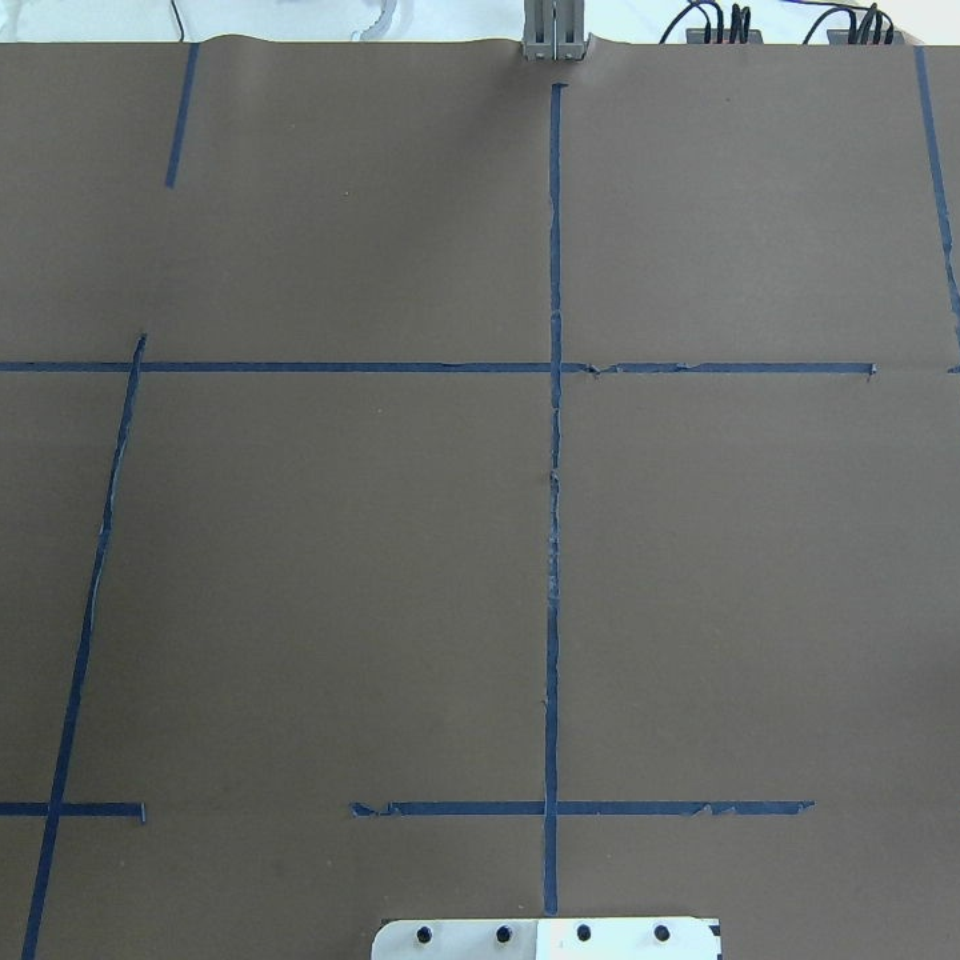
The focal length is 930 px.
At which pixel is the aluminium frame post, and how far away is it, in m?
(552, 30), 0.989 m
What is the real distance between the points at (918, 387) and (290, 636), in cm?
62.2
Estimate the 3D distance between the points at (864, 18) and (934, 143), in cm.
23.9
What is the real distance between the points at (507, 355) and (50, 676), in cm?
48.7
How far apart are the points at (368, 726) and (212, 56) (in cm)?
74.7
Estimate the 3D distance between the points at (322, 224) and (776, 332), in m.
0.471
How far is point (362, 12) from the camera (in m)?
1.201
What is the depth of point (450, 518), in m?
0.847
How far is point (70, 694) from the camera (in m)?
0.788
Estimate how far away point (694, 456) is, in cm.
86.3
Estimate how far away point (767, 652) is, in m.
0.799
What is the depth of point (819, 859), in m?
0.742
